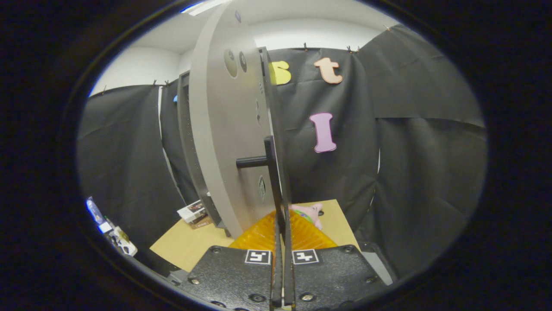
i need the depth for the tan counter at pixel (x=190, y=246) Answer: Estimated at 0.519m.
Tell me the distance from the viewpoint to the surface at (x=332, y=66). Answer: Roughly 0.790m.
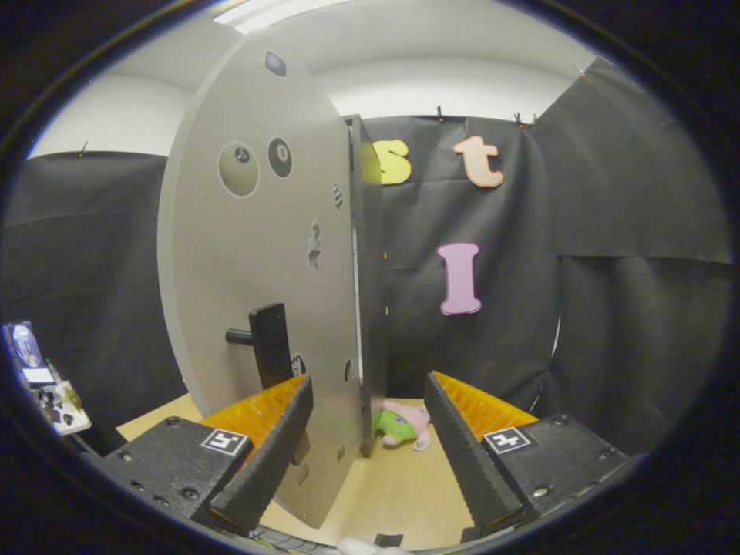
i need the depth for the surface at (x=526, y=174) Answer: Estimated at 0.838m.
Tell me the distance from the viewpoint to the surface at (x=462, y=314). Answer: Roughly 0.941m.
